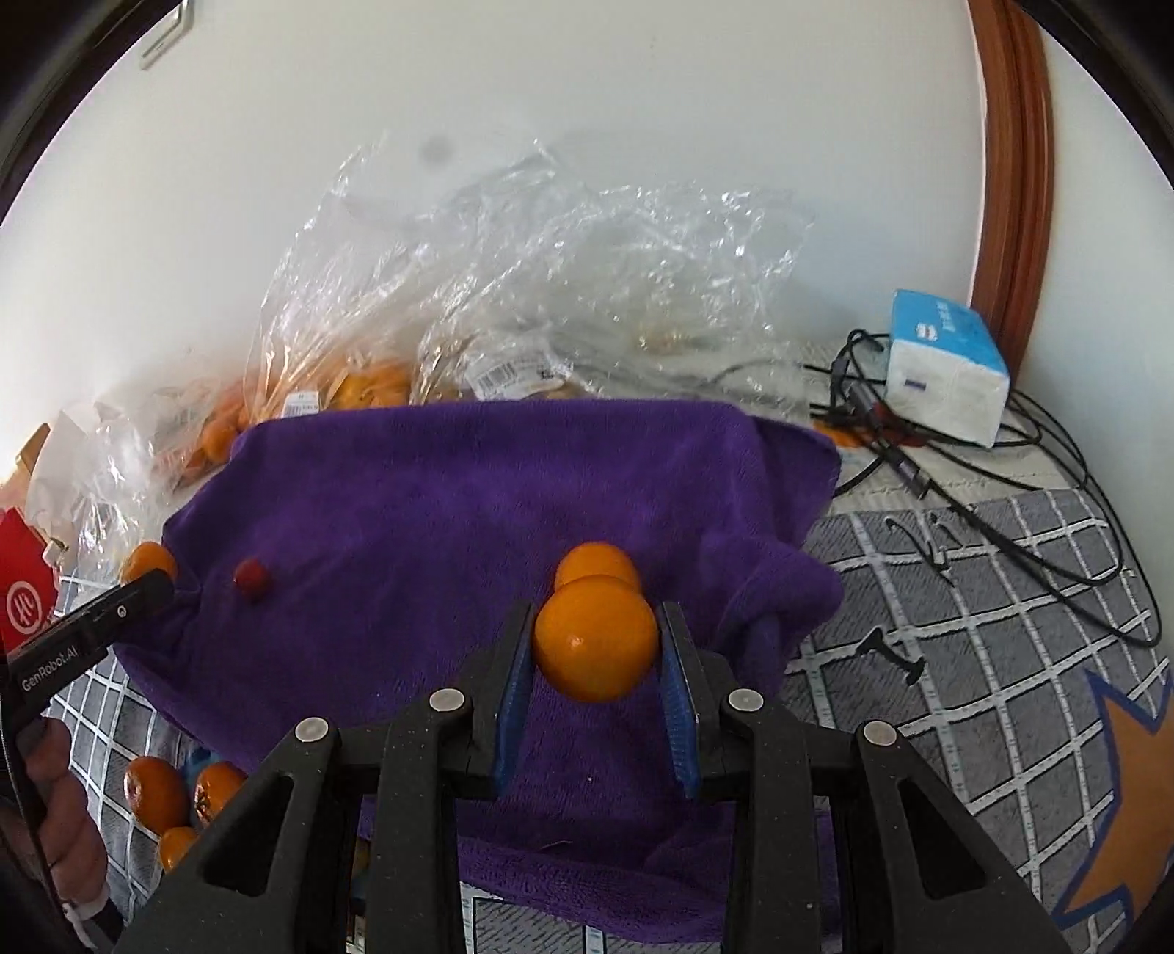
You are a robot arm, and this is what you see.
Is the smooth orange fruit located at 596,641 too wide to fit in a gripper that opens to 5 centimetres?
A) No
B) Yes
Answer:
A
which direction does the purple towel located at 401,531 need to be dragged to reach the smooth orange fruit located at 596,641, right or left?
A) right
B) left
Answer:
A
When the smooth orange fruit located at 596,641 is the comparison point, does the blue-white tissue pack located at 947,382 sit farther from the camera or closer to it?
A) farther
B) closer
Answer:
A
Which direction, right or left, gets the blue-white tissue pack located at 947,382 over to the purple towel located at 401,531?
A) left
B) right
Answer:
A
In this photo, which way must the blue-white tissue pack located at 947,382 travel vertically to reach the purple towel located at 401,531: up or down?
A) down
B) up
Answer:
A
Taking the purple towel located at 401,531 as the reference, is the smooth orange fruit located at 596,641 farther or closer from the camera's point of view?
A) farther
B) closer
Answer:
B
Direction in the image for moving the smooth orange fruit located at 596,641 to the blue-white tissue pack located at 947,382? Choose up or down.
A) up
B) down
Answer:
A
